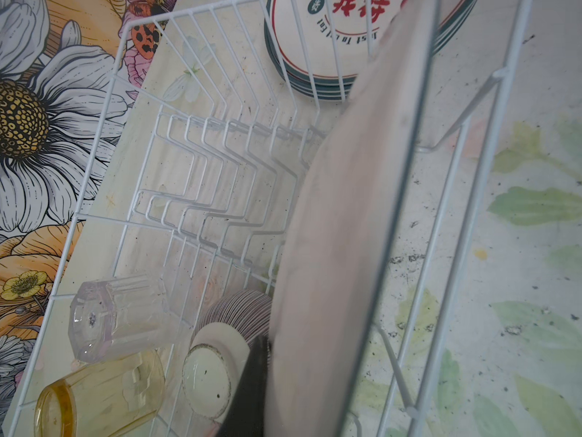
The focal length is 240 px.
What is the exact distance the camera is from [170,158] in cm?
36.1

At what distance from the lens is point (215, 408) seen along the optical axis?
0.190 m

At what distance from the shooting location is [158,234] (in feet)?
1.160

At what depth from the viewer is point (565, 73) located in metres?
0.189

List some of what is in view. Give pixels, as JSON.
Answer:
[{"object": "yellow tumbler", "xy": [99, 393]}, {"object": "plate", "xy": [345, 227]}, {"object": "clear tumbler", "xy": [118, 314]}, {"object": "ribbed bowl", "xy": [239, 310]}]

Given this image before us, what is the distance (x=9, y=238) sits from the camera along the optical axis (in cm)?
38.6

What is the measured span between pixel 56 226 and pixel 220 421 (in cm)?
47.1

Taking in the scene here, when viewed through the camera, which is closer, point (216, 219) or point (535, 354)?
point (535, 354)

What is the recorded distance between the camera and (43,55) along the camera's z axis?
32.4 cm

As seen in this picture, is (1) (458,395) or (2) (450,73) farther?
(2) (450,73)

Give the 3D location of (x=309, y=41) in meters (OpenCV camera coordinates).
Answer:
(0.020, -0.180, 0.262)

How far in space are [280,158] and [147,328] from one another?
217 millimetres

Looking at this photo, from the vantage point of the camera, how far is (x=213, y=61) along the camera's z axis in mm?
345

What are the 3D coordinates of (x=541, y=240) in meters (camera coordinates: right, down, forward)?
(0.176, 0.014, 0.185)

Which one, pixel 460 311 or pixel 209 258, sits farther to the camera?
pixel 209 258

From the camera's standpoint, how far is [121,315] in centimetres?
21.5

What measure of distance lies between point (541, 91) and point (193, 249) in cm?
36.6

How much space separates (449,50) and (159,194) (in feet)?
1.240
